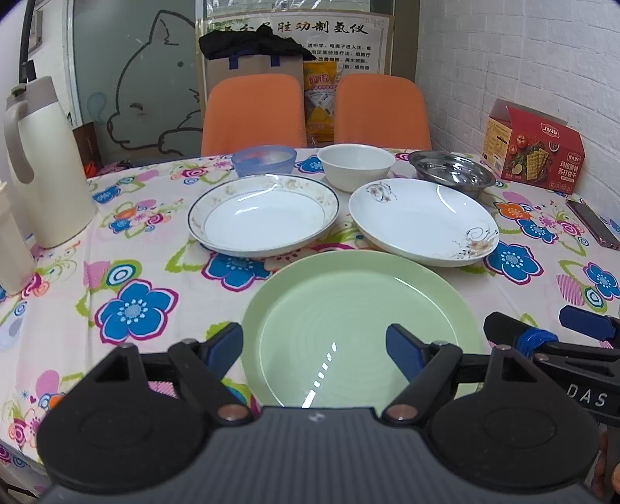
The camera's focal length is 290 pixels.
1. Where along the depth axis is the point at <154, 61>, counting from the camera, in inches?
40.1 inches
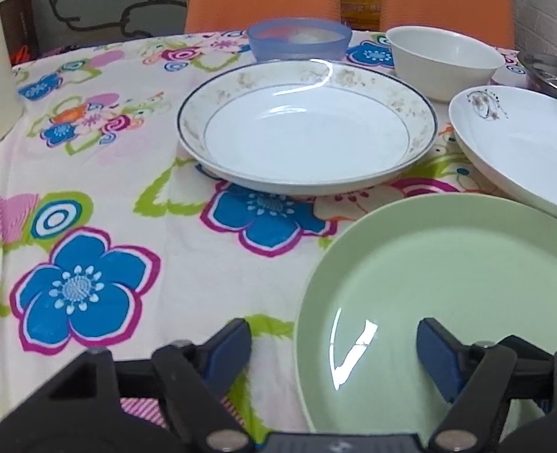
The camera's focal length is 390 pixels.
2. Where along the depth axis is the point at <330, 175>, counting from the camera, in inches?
9.2 inches
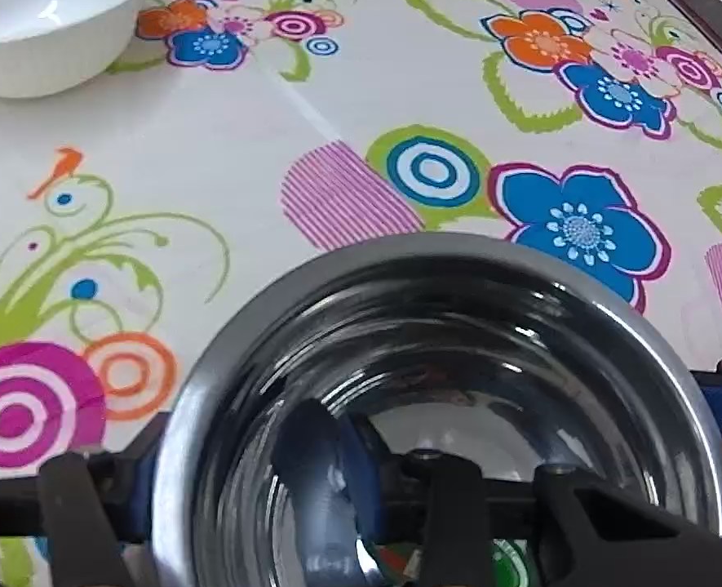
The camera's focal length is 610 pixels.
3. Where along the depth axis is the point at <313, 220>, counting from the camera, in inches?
8.2 inches
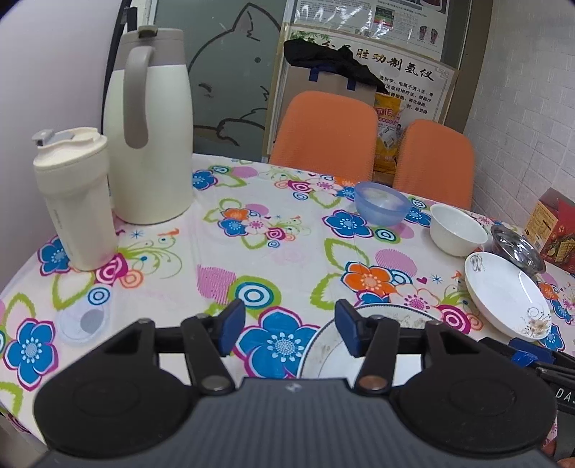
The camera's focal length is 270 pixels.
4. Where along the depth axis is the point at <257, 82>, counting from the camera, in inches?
48.7 inches
